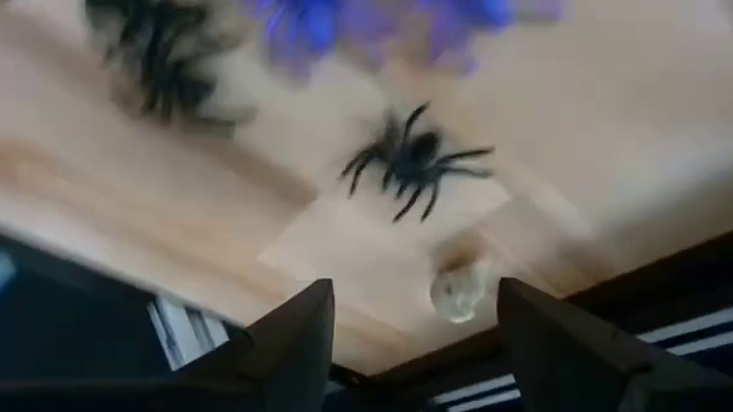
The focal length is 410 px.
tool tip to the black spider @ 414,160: 1.4 in.
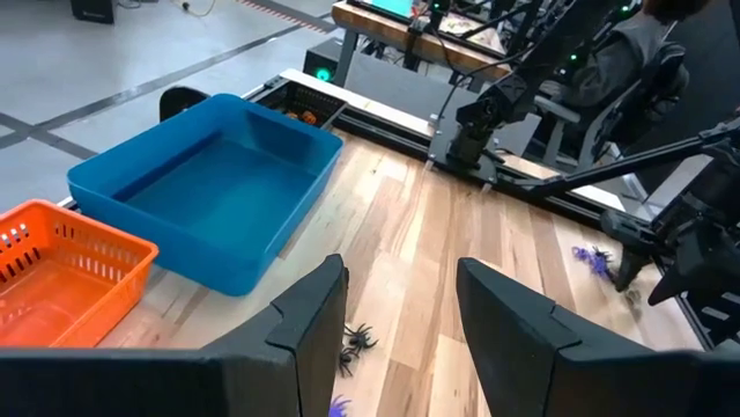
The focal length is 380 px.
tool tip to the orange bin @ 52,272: 13.7 in.
